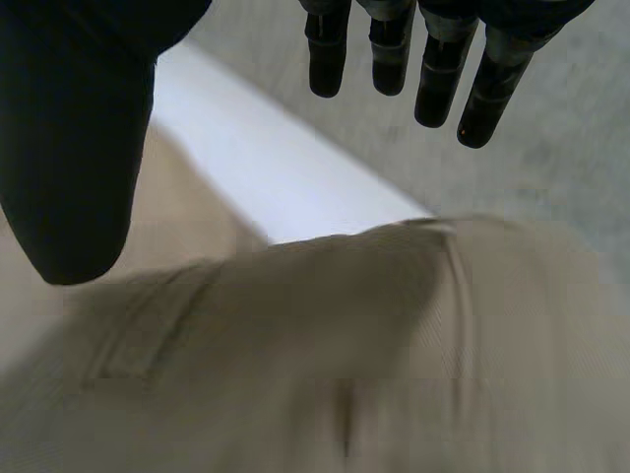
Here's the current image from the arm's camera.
Of pixel (368, 153) and pixel (608, 101), the one nearer the lens is pixel (608, 101).
Measured from the camera, the farther of pixel (612, 63) and pixel (285, 28) is pixel (285, 28).
The straight-line distance between pixel (302, 195) and pixel (608, 101) is 40 cm.
The camera depth at pixel (627, 166) is 49 cm.
